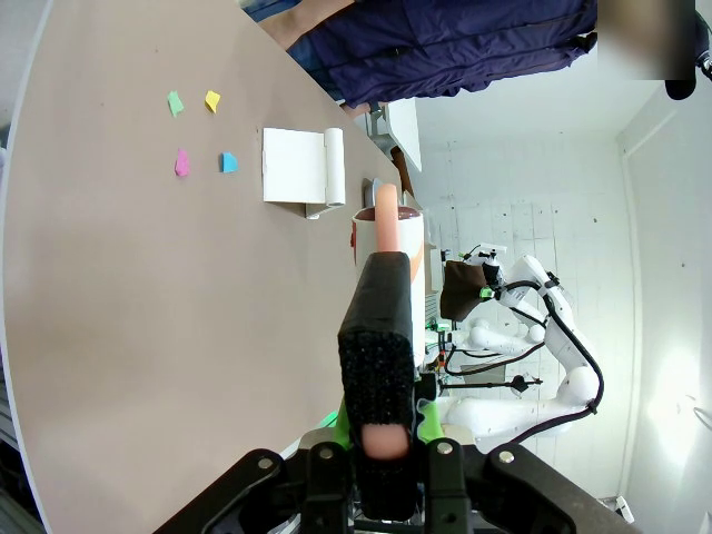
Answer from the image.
I'm checking: the black sponge block located at column 378, row 334 further than 0.05 m from the camera? True or false?
True.
I'm checking: pixel column 234, row 167 further than 0.21 m from the camera? True or false?
True.
I'm checking: pixel column 638, row 229 further than 8 m from the camera? True or false?
False.
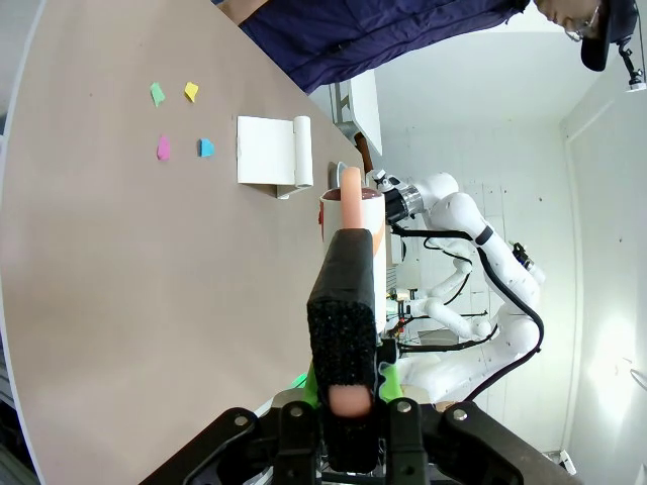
I'm checking: pixel column 94, row 244 further than 0.1 m from the camera? True or false?
True.
I'm checking: pixel column 418, row 204 further than 2 m from the camera? True or false?
False.
I'm checking: the black foam block located at column 344, row 304 further than 0.2 m from the camera? True or false?
False.
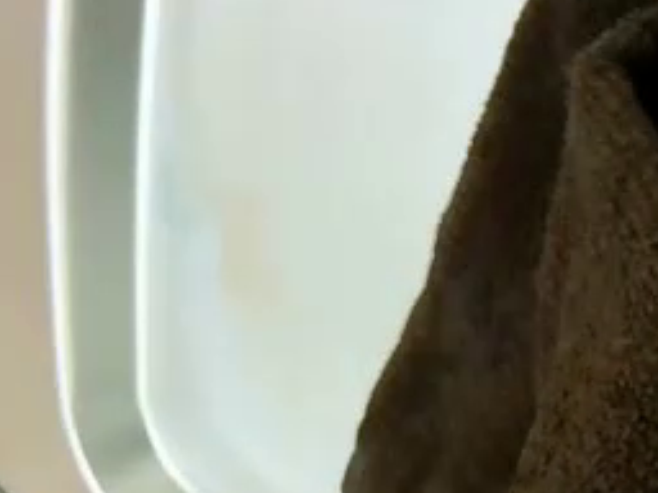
I'm checking: pixel column 24, row 450 further than 0.77 m from the camera? True or false?
False.
I'm checking: pixel column 217, row 268 further than 0.4 m from the camera? True or false?
False.
I'm checking: pixel column 595, row 188 further than 0.04 m from the camera? True or false?
True.
